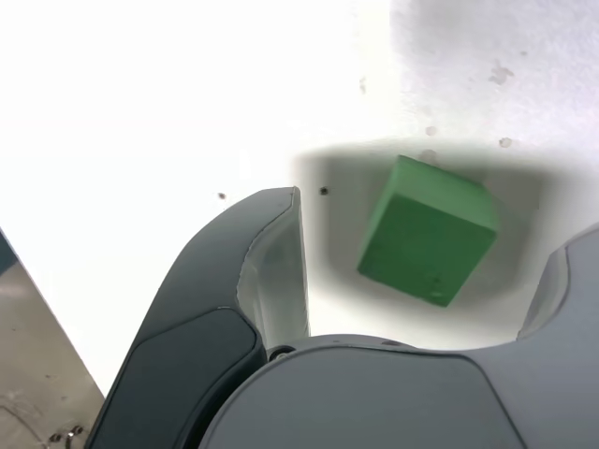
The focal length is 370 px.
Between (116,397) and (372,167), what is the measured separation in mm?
136

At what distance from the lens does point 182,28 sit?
0.16m

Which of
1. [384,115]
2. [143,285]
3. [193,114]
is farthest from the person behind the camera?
[143,285]

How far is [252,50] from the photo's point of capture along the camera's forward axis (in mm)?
157

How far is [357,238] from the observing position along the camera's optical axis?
189 millimetres

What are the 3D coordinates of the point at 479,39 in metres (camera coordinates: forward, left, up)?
(0.131, -0.067, 0.067)

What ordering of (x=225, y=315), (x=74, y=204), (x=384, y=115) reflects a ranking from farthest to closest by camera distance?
(x=74, y=204), (x=384, y=115), (x=225, y=315)

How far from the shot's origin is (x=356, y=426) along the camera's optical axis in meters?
0.05

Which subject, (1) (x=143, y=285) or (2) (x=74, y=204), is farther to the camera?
(1) (x=143, y=285)

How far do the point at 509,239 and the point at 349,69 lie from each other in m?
0.10

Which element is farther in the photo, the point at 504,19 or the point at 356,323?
the point at 356,323

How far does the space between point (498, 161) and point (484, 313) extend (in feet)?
0.27

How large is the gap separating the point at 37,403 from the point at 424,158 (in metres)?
2.87

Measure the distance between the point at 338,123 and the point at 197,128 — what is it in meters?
0.07

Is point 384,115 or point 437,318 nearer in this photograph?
point 384,115

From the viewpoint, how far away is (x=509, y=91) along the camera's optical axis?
0.448 feet

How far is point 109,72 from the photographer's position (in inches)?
7.18

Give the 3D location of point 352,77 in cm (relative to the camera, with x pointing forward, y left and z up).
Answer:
(15.0, -2.3, 6.1)

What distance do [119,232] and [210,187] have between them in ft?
0.27

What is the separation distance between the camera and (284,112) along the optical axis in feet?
0.55

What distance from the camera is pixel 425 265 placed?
13.8 centimetres

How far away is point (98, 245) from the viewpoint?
9.91 inches

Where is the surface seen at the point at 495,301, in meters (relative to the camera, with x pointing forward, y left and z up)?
(0.182, -0.100, -0.039)
